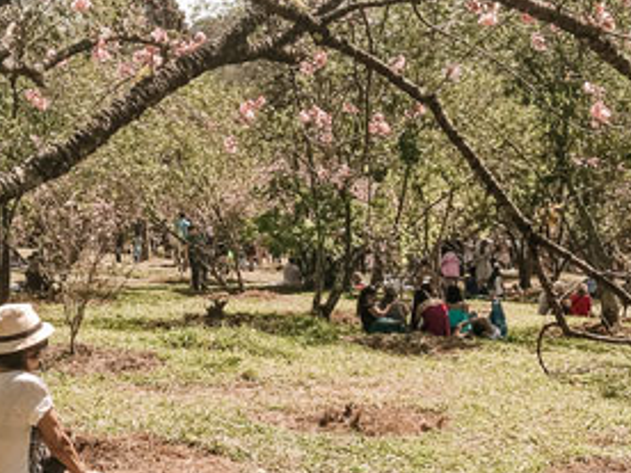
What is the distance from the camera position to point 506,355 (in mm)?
15633

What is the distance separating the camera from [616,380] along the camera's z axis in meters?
13.4

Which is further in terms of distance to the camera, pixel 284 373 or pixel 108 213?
pixel 108 213

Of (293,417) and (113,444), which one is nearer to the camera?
(113,444)

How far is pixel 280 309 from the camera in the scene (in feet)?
68.1

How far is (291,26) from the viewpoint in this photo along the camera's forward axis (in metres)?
4.14

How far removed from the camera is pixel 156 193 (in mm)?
23614

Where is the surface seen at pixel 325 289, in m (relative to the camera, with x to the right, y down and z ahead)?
(0.21, 1.33, 26.22)

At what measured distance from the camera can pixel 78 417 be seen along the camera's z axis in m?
9.86

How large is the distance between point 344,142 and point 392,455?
10.1 metres

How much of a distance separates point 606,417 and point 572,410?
0.48 meters

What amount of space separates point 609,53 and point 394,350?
491 inches

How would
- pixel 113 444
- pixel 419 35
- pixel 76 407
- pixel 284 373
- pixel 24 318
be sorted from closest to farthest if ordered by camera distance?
pixel 24 318 → pixel 113 444 → pixel 76 407 → pixel 284 373 → pixel 419 35

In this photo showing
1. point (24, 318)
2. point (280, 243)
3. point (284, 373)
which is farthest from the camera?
point (280, 243)

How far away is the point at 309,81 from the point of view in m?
17.5

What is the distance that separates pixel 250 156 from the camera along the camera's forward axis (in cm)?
2390

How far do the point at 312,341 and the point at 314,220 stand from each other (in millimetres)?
3053

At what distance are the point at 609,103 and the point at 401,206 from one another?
13.7 ft

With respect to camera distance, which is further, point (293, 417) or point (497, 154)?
point (497, 154)

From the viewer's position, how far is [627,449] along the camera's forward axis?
9820 millimetres

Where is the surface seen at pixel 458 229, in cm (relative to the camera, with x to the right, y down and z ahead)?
(328, -20, 2430)

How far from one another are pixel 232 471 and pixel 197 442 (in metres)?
0.82

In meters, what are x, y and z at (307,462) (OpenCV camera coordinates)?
(-0.09, 1.90, 8.70)
